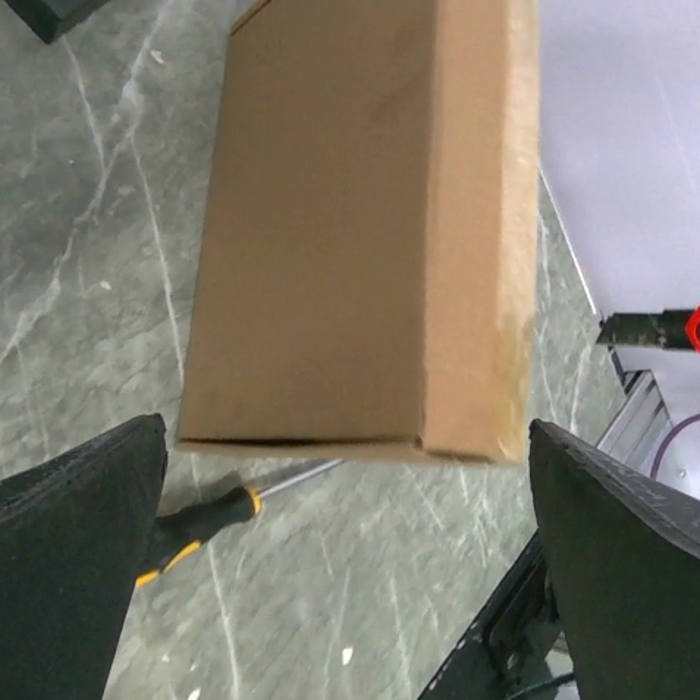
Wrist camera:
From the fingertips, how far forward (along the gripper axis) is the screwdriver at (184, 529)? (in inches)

2.1 inches

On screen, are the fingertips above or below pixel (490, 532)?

above

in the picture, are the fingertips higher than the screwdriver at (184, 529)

yes

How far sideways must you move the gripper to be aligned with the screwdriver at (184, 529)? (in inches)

3.5 inches left

